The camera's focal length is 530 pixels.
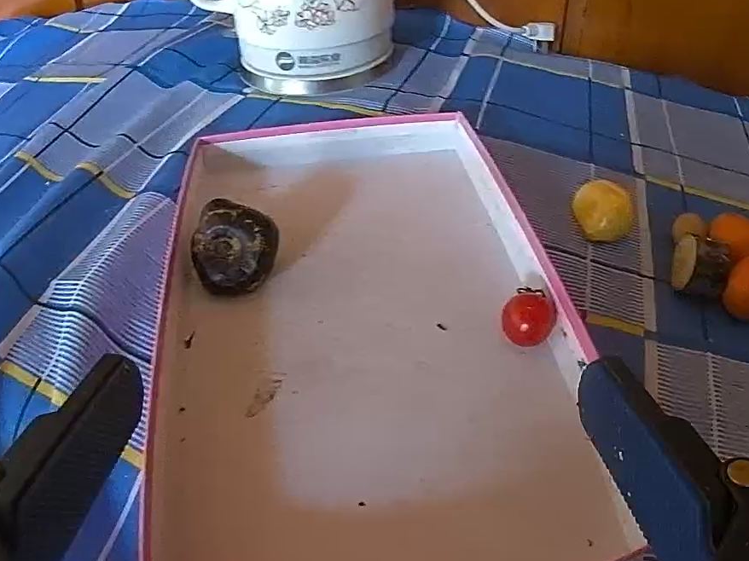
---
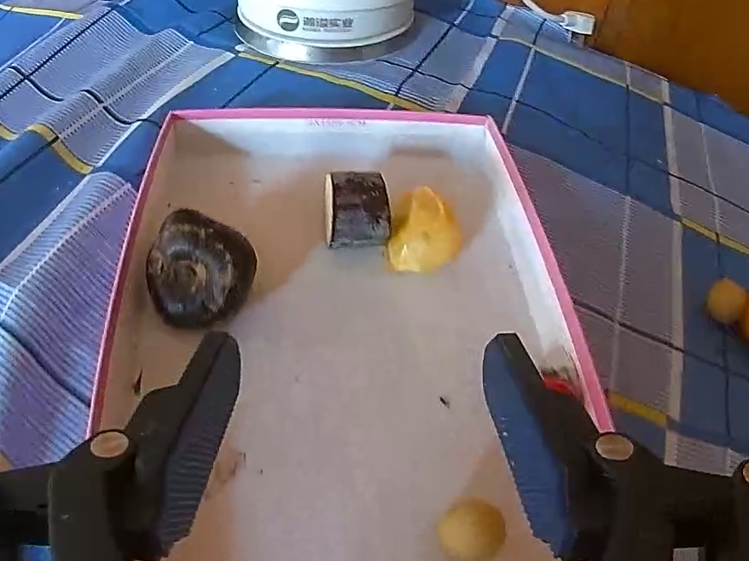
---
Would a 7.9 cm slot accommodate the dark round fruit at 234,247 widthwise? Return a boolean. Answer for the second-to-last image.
True
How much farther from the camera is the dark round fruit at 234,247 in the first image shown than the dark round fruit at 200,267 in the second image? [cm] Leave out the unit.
6.0
